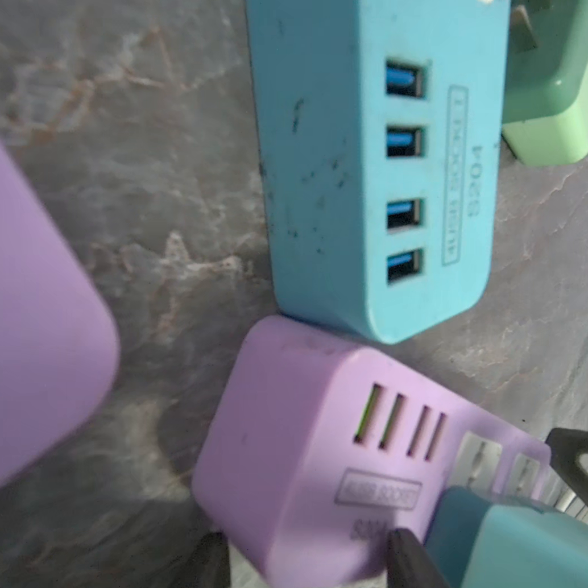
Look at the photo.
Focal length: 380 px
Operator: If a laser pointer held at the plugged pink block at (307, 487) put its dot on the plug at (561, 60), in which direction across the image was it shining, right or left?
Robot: right
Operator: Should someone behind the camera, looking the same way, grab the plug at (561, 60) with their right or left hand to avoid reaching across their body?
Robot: right
